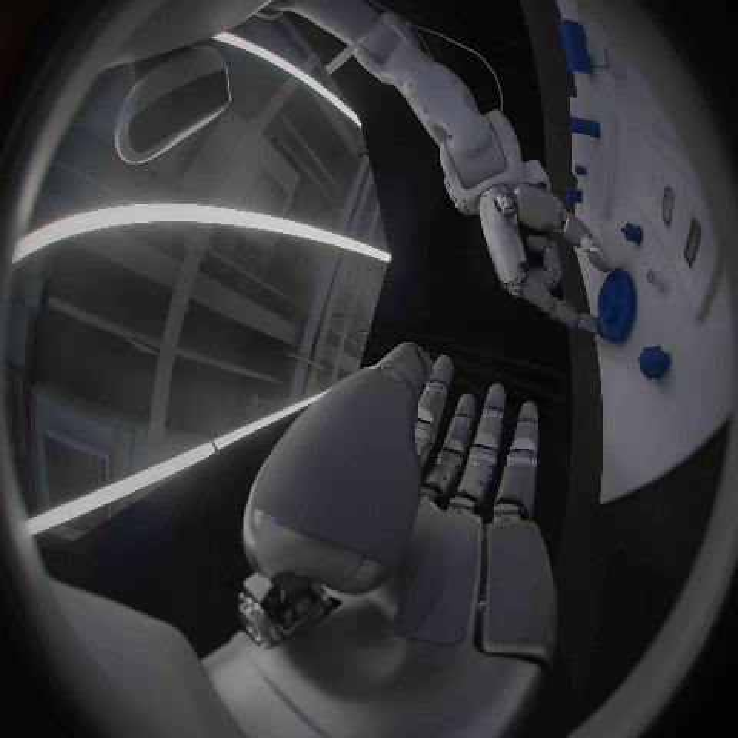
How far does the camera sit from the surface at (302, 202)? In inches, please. Close to 79.9 in.
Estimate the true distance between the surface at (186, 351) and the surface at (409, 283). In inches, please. It's about 79.0 in.
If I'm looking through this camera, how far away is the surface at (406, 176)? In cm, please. 104.9 cm from the camera.
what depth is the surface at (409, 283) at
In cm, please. 139.6 cm from the camera.
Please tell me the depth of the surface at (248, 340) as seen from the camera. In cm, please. 195.6 cm from the camera.
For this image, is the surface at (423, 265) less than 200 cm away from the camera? yes
